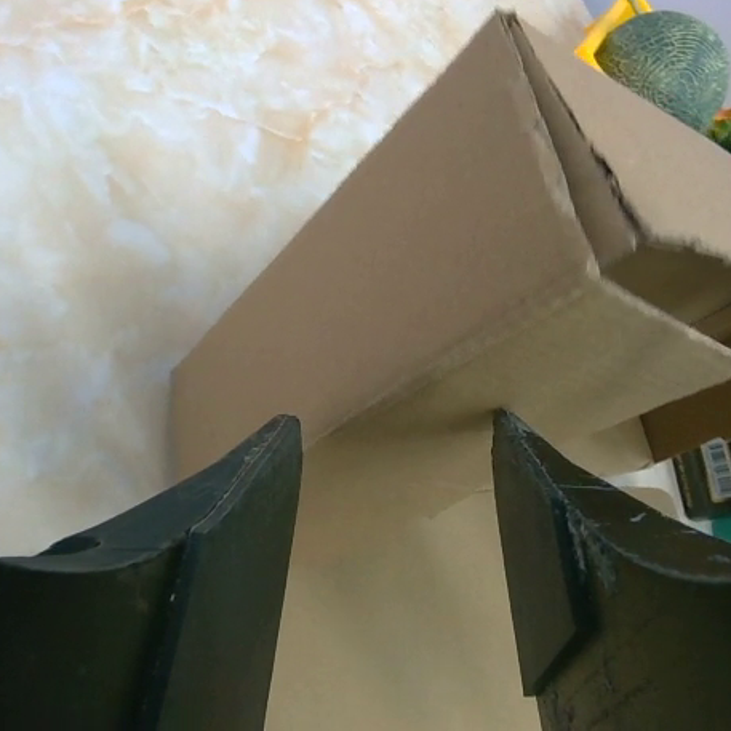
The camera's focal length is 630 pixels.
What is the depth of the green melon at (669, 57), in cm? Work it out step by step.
Physical span ≈ 10.1 cm
Edges: (620, 27), (725, 92)
Span in pixels = √((725 − 620)² + (92 − 27)²) = 123 px
Depth = focal length × physical span ÷ span in pixels = 630 × 10.1 ÷ 123 = 51.7 cm
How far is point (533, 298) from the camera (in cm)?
10.7
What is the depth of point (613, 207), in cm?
10.2
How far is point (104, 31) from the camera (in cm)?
28.2
